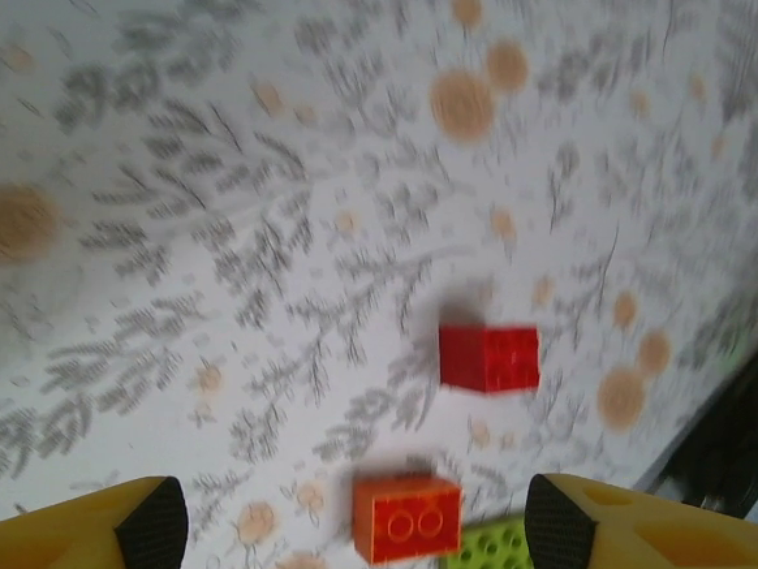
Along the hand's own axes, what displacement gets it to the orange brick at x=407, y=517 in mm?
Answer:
26 millimeters right, 116 millimeters down, 101 millimeters forward
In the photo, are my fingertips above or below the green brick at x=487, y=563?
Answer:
above
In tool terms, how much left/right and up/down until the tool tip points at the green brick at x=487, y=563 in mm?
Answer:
72 millimeters right, 162 millimeters down
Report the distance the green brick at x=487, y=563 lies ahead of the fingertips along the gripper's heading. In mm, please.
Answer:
112 millimeters
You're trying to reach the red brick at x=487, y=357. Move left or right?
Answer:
right
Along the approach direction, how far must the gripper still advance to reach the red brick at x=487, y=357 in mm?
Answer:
131 millimeters
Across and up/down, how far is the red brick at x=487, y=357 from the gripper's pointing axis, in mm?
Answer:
63 millimeters right, 48 millimeters down
